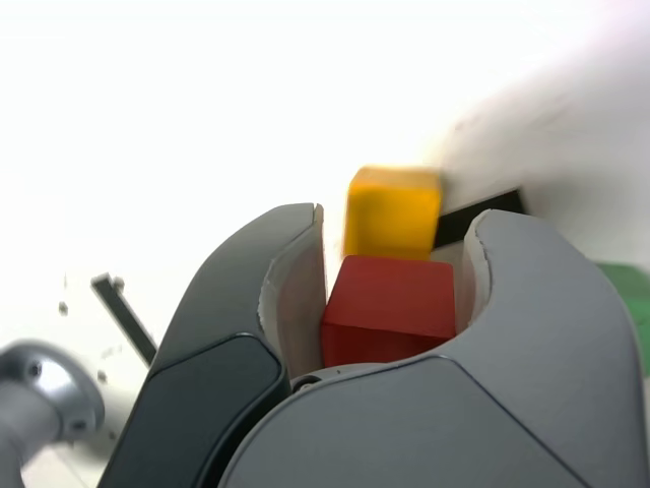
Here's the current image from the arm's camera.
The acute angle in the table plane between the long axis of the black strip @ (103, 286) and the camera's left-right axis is 63 deg.
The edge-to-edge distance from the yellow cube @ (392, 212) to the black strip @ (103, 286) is 188 millimeters.
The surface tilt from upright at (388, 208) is 87 deg.
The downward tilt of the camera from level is 64 deg.
